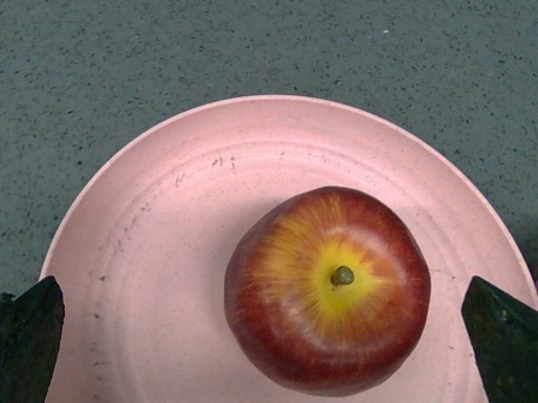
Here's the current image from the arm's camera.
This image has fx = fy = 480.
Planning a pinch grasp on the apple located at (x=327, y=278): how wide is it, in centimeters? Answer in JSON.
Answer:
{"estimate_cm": 7.5}
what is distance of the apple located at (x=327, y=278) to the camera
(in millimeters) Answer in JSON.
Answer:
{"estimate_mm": 170}
